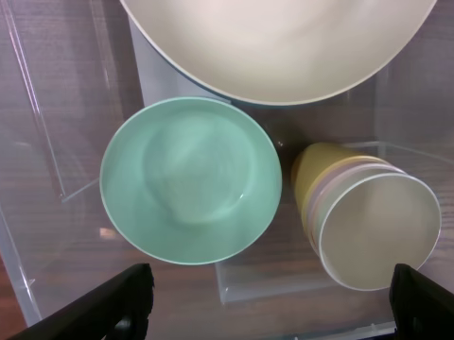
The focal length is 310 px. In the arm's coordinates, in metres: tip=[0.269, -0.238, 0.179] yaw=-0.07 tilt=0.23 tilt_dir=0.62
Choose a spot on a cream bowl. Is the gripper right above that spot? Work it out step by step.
Cream bowl: at (278, 42)
Where the gripper would land: (236, 146)
Error right in the image ~ 0.036 m
Error up in the image ~ 0.085 m
Image right, in the arm's axes = (cos(yaw), sin(yaw)) = (cos(-0.07), sin(-0.07)) = (0.998, -0.070)
Image up, in the arm's axes = (-sin(yaw), cos(yaw)) = (0.070, 0.998)
Move = error right * image right + error up * image up = 0.036 * (0.998, -0.070) + 0.085 * (0.070, 0.998) = (0.042, 0.082) m
Goal = tip + move = (0.269, -0.238) + (0.042, 0.082) = (0.311, -0.156) m
Length of the move = sqrt(0.042**2 + 0.082**2) = 0.092 m
Lined up (within 0.02 m)? 0.092 >= 0.02, so no
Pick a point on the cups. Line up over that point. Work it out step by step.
Cups: at (377, 231)
Where the gripper would land: (236, 146)
Error right in the image ~ 0.080 m
Error up in the image ~ -0.032 m
Image right, in the arm's axes = (cos(yaw), sin(yaw)) = (cos(-0.07), sin(-0.07)) = (0.998, -0.070)
Image up, in the arm's axes = (-sin(yaw), cos(yaw)) = (0.070, 0.998)
Move = error right * image right + error up * image up = 0.080 * (0.998, -0.070) + (-0.032) * (0.070, 0.998) = (0.078, -0.038) m
Goal = tip + move = (0.269, -0.238) + (0.078, -0.038) = (0.347, -0.276) m
Length of the move = sqrt(0.078**2 + (-0.038)**2) = 0.087 m
Lined up before the move (within 0.02 m)? 0.087 >= 0.02, so no
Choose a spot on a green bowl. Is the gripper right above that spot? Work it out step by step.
Green bowl: at (190, 179)
Where the gripper would land: (236, 146)
Error right in the image ~ -0.041 m
Error up in the image ~ -0.031 m
Image right, in the arm's axes = (cos(yaw), sin(yaw)) = (cos(-0.07), sin(-0.07)) = (0.998, -0.070)
Image up, in the arm's axes = (-sin(yaw), cos(yaw)) = (0.070, 0.998)
Move = error right * image right + error up * image up = -0.041 * (0.998, -0.070) + (-0.031) * (0.070, 0.998) = (-0.043, -0.028) m
Goal = tip + move = (0.269, -0.238) + (-0.043, -0.028) = (0.226, -0.266) m
Length of the move = sqrt((-0.043)**2 + (-0.028)**2) = 0.051 m
Lined up (within 0.02 m)? 0.051 >= 0.02, so no
